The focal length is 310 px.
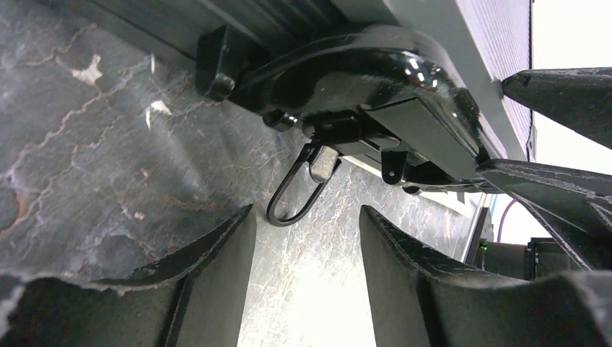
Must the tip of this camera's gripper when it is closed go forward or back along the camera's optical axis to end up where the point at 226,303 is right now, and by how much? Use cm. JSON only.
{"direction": "back", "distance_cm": 5.1}

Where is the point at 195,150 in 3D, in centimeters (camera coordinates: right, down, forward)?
(-4.9, -1.0, 13.3)

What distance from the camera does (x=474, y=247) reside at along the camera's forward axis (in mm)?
458

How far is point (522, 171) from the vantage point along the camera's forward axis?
0.116m

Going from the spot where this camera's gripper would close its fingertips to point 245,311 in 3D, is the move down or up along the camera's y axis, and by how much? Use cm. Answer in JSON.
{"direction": "down", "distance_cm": 4.7}

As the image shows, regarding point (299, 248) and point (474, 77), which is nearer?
point (474, 77)

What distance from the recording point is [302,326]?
0.590ft

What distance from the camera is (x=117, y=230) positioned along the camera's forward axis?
10.9 cm

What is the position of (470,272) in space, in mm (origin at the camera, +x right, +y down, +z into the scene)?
(37, 23, 72)

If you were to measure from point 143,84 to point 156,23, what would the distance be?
0.033 m

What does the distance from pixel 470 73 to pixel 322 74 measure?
2.37 inches

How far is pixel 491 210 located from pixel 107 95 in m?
0.622

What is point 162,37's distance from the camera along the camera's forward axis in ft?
0.323

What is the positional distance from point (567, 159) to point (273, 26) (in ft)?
2.418

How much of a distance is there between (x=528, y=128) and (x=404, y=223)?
0.126 metres

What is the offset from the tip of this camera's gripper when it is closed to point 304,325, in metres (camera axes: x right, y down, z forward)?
(-0.002, 0.069, 0.031)

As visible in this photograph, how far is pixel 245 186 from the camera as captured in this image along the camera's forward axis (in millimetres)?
152

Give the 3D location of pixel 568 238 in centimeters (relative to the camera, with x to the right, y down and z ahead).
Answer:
(11.4, 2.8, 13.7)

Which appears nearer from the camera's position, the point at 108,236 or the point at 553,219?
the point at 108,236

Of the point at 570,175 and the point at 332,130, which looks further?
the point at 332,130

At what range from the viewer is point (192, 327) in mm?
70

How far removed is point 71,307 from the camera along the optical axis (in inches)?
1.54

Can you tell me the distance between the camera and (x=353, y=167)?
0.741 ft

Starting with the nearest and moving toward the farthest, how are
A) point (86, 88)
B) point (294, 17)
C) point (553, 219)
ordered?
point (294, 17) < point (86, 88) < point (553, 219)

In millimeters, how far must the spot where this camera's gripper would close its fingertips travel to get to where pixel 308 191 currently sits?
39

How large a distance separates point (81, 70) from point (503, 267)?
50.1 cm

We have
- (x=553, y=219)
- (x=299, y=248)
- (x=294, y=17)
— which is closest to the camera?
(x=294, y=17)
